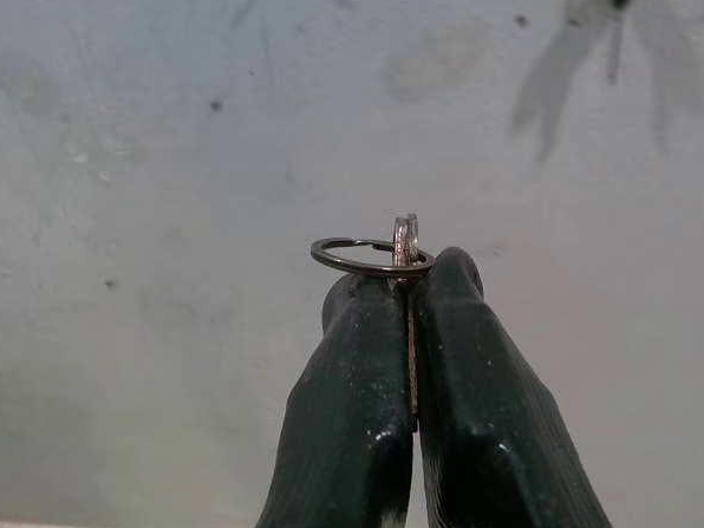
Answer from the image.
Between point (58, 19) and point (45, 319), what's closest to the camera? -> point (58, 19)
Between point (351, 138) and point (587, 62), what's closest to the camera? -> point (587, 62)
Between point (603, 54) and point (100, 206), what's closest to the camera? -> point (603, 54)
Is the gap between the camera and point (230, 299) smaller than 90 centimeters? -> yes
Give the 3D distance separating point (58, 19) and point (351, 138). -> ~23.8 centimeters
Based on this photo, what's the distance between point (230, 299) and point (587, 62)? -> ~37.5 centimeters
